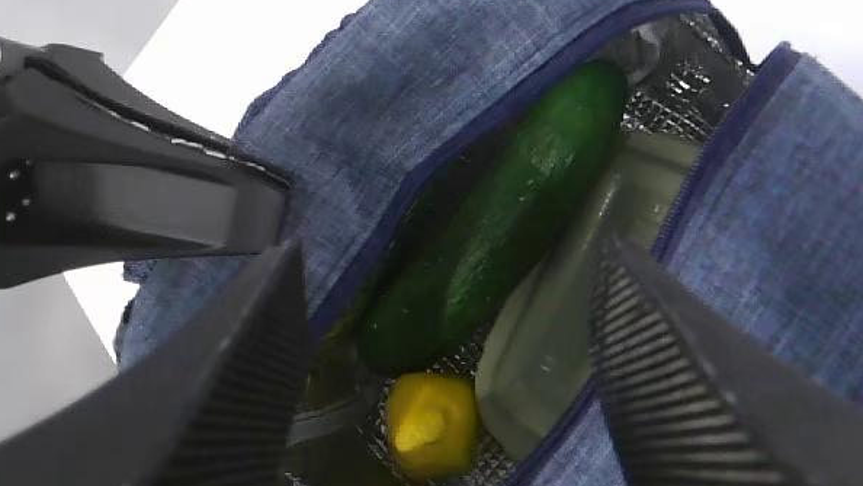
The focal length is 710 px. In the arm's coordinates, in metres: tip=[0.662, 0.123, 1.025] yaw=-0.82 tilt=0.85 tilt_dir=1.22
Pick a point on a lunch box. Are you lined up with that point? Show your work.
Lunch box: pixel (564, 307)
Going straight down, the gripper lands at: (674, 338)
Gap right in the image ~ -0.013 m
Gap up in the image ~ 0.005 m
Image right, in the arm's axes = (cos(yaw), sin(yaw)) = (cos(-0.82), sin(-0.82)) = (0.682, -0.731)
Image up, in the arm's axes = (-sin(yaw), cos(yaw)) = (0.731, 0.682)
Move = gap right * image right + gap up * image up = -0.013 * (0.682, -0.731) + 0.005 * (0.731, 0.682) = (-0.005, 0.013) m
Target = tip + move = (0.662, 0.123) + (-0.005, 0.013) = (0.657, 0.136) m
Length of the move = sqrt((-0.005)**2 + 0.013**2) = 0.014 m
Lined up (within 0.02 m)? 0.014 < 0.02, so yes
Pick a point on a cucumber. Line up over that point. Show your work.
Cucumber: pixel (491, 220)
Going straight down, the gripper lands at: (674, 338)
Gap right in the image ~ -0.027 m
Gap up in the image ~ 0.031 m
Image right, in the arm's axes = (cos(yaw), sin(yaw)) = (cos(-0.82), sin(-0.82)) = (0.682, -0.731)
Image up, in the arm's axes = (-sin(yaw), cos(yaw)) = (0.731, 0.682)
Move = gap right * image right + gap up * image up = -0.027 * (0.682, -0.731) + 0.031 * (0.731, 0.682) = (0.004, 0.041) m
Target = tip + move = (0.662, 0.123) + (0.004, 0.041) = (0.666, 0.164) m
Length of the move = sqrt(0.004**2 + 0.041**2) = 0.041 m
Lined up before the move (within 0.02 m)? 0.041 >= 0.02, so no
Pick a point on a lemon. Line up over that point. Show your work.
Lemon: pixel (422, 419)
Going straight down, the gripper lands at: (674, 338)
Gap right in the image ~ -0.064 m
Gap up in the image ~ -0.028 m
Image right, in the arm's axes = (cos(yaw), sin(yaw)) = (cos(-0.82), sin(-0.82)) = (0.682, -0.731)
Image up, in the arm's axes = (-sin(yaw), cos(yaw)) = (0.731, 0.682)
Move = gap right * image right + gap up * image up = -0.064 * (0.682, -0.731) + (-0.028) * (0.731, 0.682) = (-0.064, 0.028) m
Target = tip + move = (0.662, 0.123) + (-0.064, 0.028) = (0.598, 0.151) m
Length of the move = sqrt((-0.064)**2 + 0.028**2) = 0.070 m
Lined up before the move (within 0.02 m)? 0.070 >= 0.02, so no
